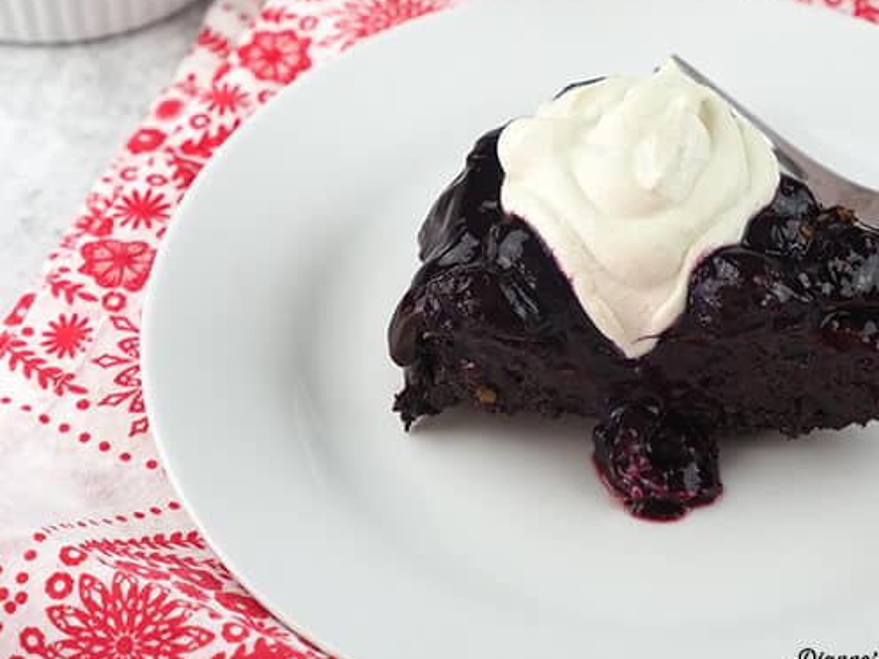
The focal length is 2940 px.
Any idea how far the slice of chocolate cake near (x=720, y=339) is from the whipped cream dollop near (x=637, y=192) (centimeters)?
About 3.2cm
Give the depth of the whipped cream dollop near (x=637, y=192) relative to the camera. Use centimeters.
About 56.4cm
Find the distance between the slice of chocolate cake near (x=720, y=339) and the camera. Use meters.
About 0.562m
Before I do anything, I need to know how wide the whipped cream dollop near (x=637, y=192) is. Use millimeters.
About 47mm
